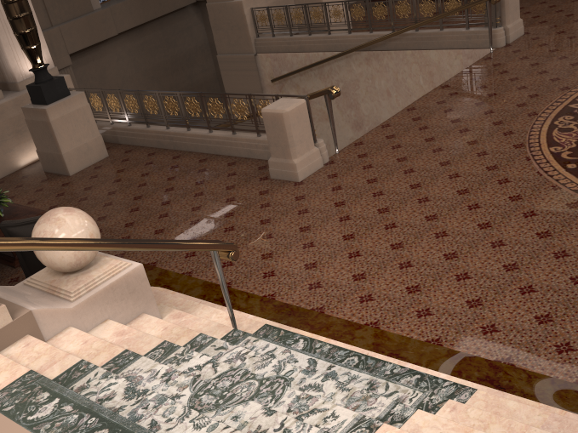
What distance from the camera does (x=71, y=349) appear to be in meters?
4.89

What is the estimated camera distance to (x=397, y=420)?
399 centimetres

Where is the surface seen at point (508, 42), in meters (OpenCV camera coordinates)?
(3.21, -2.50, 11.70)

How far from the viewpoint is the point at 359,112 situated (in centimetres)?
1378

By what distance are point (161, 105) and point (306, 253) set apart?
4434 mm

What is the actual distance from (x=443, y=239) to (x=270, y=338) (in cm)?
201

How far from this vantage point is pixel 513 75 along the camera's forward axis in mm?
10328

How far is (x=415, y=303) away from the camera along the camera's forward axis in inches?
230

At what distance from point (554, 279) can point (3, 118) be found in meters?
8.45

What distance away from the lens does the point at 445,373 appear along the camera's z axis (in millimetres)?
4994

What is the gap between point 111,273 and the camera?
551cm

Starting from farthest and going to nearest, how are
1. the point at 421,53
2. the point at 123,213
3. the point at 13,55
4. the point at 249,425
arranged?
the point at 421,53, the point at 13,55, the point at 123,213, the point at 249,425

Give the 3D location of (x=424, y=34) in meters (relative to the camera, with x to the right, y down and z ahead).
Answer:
(2.09, -2.78, 12.34)

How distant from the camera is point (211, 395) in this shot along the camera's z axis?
4.11m

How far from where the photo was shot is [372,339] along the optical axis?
551cm

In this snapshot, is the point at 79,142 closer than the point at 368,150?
No

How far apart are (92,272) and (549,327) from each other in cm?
330

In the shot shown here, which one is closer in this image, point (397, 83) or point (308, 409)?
point (308, 409)

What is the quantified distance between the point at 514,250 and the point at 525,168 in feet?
5.36

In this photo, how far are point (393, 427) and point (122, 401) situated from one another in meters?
1.48

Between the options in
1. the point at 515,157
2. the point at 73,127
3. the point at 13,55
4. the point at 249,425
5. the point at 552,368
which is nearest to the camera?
the point at 249,425

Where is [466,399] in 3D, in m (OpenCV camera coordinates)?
(1.08, 1.10, 4.48)
